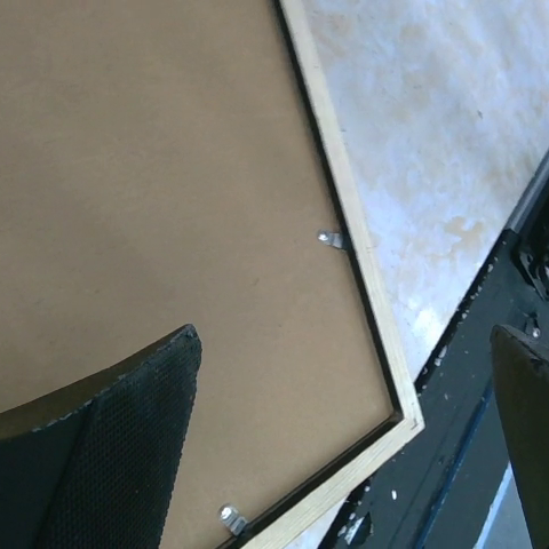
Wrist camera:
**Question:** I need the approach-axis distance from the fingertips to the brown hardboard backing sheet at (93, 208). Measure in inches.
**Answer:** 2.9 inches

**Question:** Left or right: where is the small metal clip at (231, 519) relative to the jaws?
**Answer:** Left

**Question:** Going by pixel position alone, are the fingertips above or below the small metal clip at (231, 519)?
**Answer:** Above

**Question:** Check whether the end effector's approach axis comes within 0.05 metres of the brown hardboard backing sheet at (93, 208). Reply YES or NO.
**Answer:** NO

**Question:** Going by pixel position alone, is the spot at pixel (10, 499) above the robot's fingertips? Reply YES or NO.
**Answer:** NO

